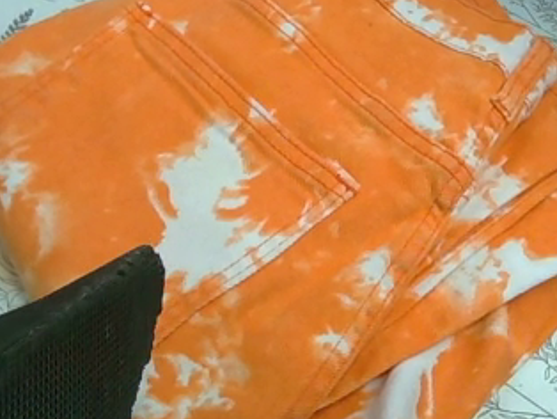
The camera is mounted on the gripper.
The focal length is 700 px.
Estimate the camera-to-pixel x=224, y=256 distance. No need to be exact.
Close to 284 millimeters.
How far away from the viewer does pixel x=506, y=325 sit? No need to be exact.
About 290 millimeters from the camera.
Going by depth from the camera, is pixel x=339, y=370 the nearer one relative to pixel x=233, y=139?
Yes.
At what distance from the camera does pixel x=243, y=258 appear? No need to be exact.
Maybe 284 millimeters.
